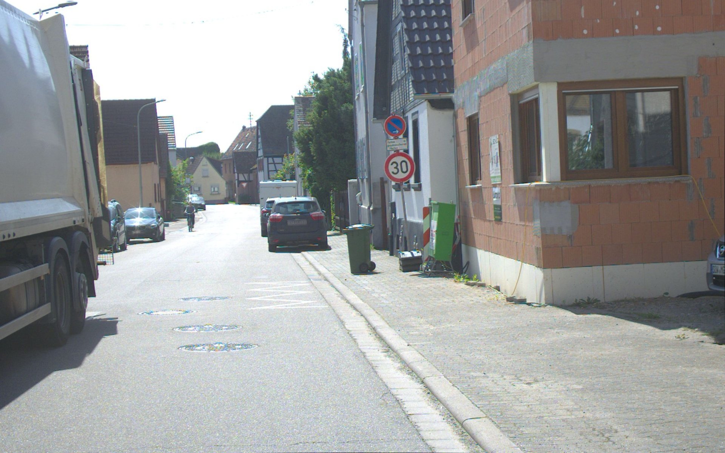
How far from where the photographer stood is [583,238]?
15.8 metres

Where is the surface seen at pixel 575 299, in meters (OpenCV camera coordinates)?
(2.64, 0.95, 15.82)

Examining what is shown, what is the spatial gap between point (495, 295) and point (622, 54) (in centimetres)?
436

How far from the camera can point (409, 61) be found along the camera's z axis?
1107 inches

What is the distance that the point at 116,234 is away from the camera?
17478 millimetres

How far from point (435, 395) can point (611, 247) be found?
6.29 m

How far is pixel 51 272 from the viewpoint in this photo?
41.8 ft

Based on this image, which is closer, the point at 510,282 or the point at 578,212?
the point at 578,212

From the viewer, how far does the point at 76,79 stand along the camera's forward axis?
15.0 meters

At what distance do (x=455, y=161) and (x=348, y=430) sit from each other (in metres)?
16.0

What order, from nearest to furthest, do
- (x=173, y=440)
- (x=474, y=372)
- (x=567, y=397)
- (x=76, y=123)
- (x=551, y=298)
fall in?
(x=173, y=440) → (x=567, y=397) → (x=474, y=372) → (x=76, y=123) → (x=551, y=298)

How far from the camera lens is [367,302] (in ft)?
60.2

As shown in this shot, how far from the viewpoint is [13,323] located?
38.0ft

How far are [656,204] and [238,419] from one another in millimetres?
8235

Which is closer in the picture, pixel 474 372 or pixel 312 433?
pixel 312 433

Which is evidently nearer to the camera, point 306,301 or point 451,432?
point 451,432

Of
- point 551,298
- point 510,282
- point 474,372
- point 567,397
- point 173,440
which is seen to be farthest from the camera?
point 510,282

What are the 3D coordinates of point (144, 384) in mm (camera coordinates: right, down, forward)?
(-1801, 1351, 10831)

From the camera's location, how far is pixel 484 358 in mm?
11773

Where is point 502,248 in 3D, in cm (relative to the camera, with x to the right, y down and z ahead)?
(218, 40, 1980)

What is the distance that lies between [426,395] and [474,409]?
1094 millimetres

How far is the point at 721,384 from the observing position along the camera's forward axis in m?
9.66

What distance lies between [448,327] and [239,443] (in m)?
6.55
